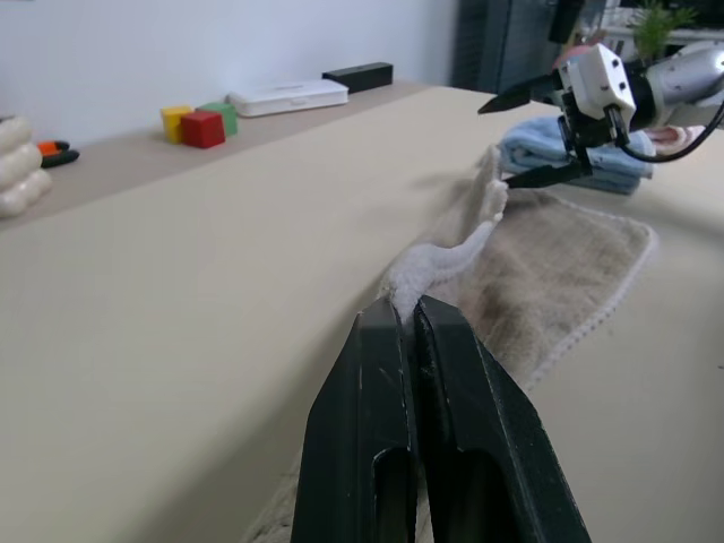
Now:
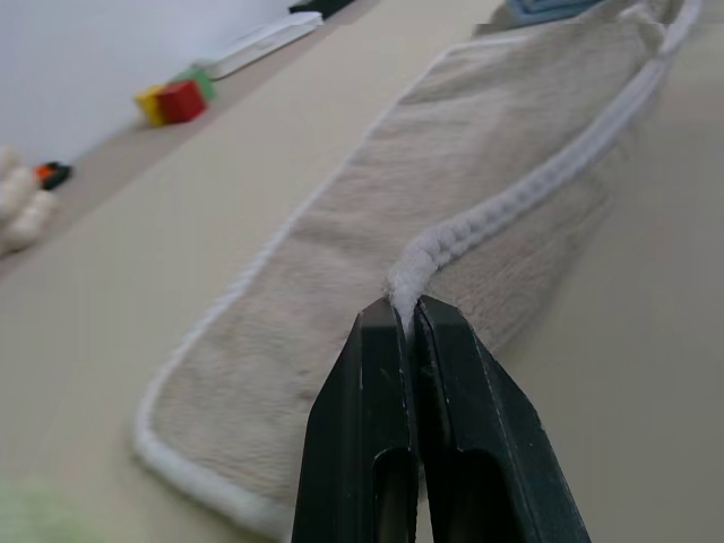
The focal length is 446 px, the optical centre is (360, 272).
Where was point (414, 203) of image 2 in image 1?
hidden
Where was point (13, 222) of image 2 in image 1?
[3, 192]
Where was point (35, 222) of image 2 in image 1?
[21, 197]
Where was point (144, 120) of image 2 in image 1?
[163, 133]
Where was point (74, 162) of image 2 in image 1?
[81, 149]
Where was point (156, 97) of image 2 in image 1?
[181, 117]
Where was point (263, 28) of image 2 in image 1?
[301, 86]
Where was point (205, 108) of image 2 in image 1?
[225, 141]
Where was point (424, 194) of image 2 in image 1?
hidden
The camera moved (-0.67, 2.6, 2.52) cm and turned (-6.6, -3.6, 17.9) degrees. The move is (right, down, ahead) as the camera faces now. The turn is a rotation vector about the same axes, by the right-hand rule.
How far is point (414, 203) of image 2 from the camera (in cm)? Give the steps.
In image 1: hidden, so can't triangulate
Depth ≈ 25.8 cm
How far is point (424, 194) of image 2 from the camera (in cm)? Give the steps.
In image 1: hidden, so can't triangulate
Depth ≈ 26.2 cm
